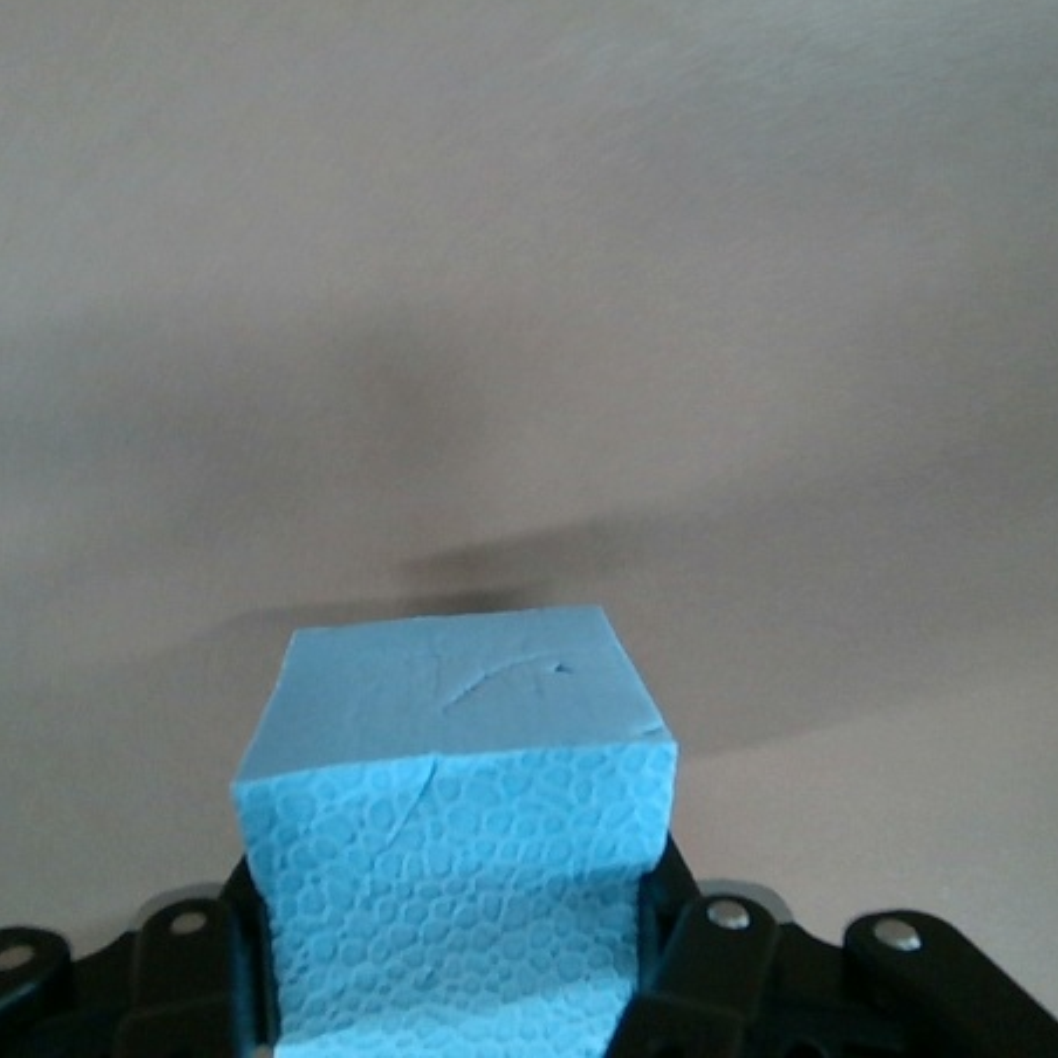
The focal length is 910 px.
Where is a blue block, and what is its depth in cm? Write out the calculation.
Position in the image: (452, 794)
Endpoints: (244, 833), (665, 833)
Size in the image = 665 - 244 = 421 px
Real size ~ 5.7 cm
Distance = focal length * real size / size in the image = 910 * 5.7 / 421 = 12.3 cm
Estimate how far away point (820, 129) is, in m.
0.179
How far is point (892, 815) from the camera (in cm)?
23.4
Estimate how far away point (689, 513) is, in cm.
20.4
